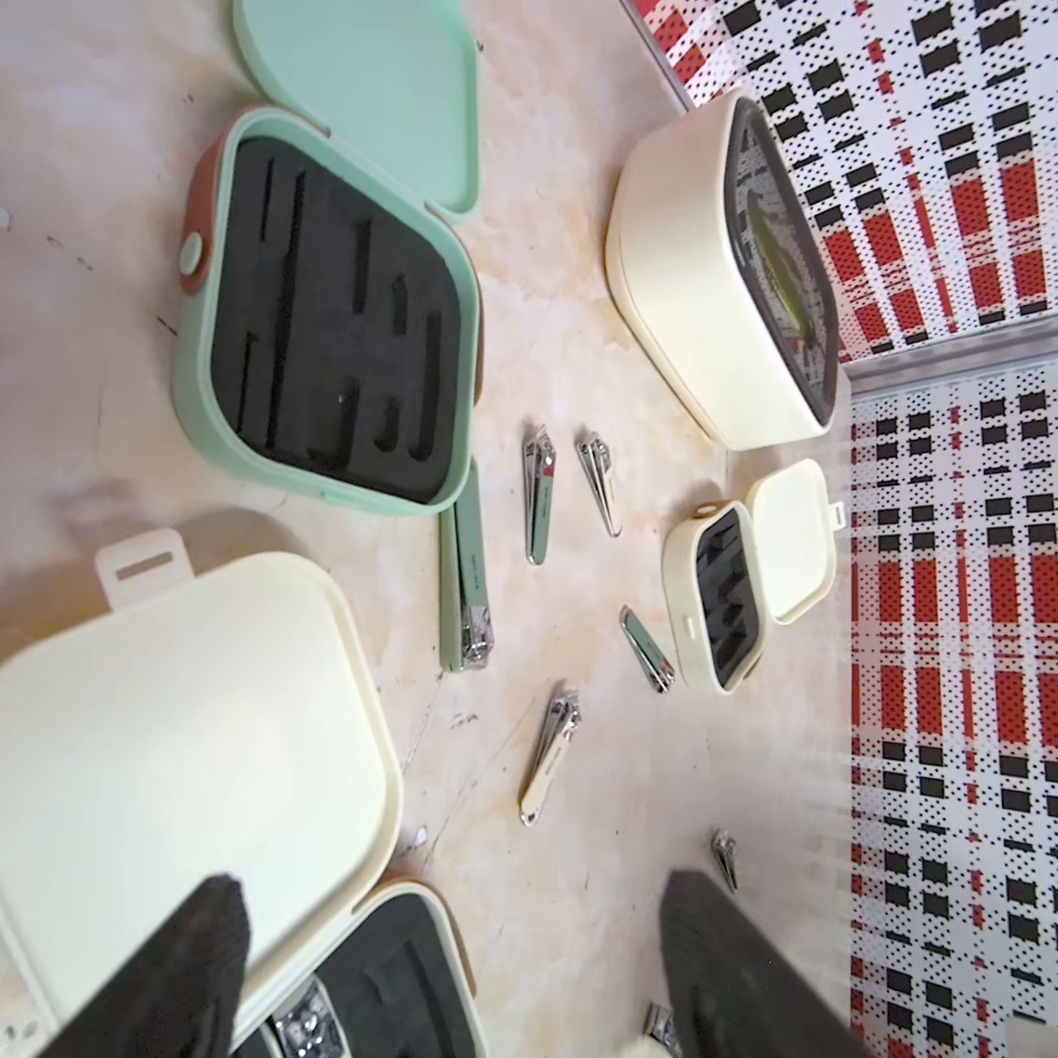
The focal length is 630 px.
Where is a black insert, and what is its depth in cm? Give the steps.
Pixel: (340, 299)
Edges: (320, 473), (358, 192)
Apparent span = √((358 − 320)² + (473 − 192)²) = 284 px
True span ≈ 9.5 cm
Depth = focal length × true span ÷ apparent span = 630 × 9.5 ÷ 284 = 21.1 cm
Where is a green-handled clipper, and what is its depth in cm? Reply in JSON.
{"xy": [464, 610], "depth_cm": 24.7}
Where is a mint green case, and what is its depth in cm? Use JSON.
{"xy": [371, 67], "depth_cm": 23.1}
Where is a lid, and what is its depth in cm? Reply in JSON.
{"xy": [173, 749], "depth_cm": 17.6}
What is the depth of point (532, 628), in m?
0.295
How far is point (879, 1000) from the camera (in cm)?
66.8
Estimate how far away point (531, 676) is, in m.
0.292
